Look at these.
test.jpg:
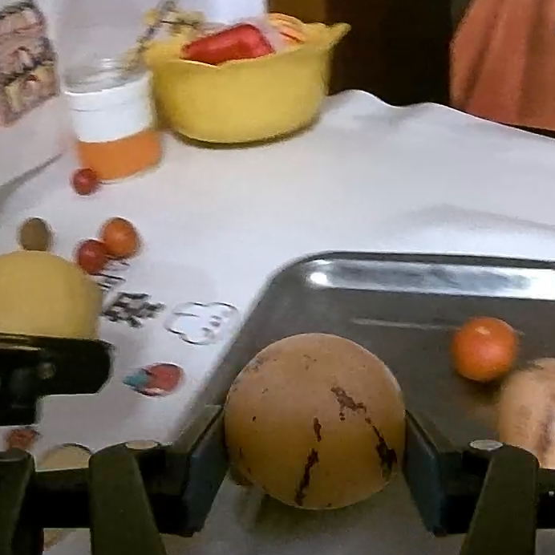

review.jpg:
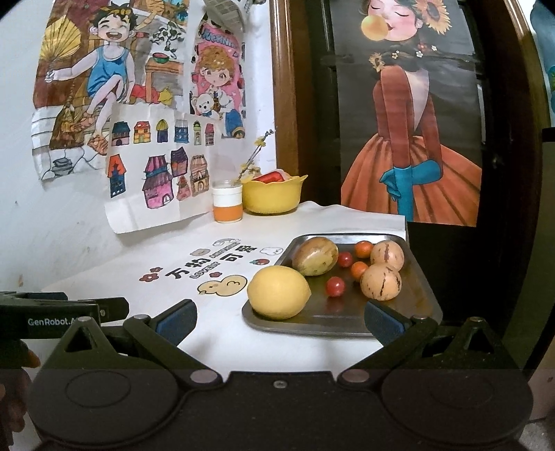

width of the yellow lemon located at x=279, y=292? Looks like 6.0 centimetres.
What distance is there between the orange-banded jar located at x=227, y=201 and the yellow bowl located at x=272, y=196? I'd say 12.4 centimetres.
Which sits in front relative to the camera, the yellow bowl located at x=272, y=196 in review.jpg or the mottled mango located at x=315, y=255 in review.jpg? Going with the mottled mango.
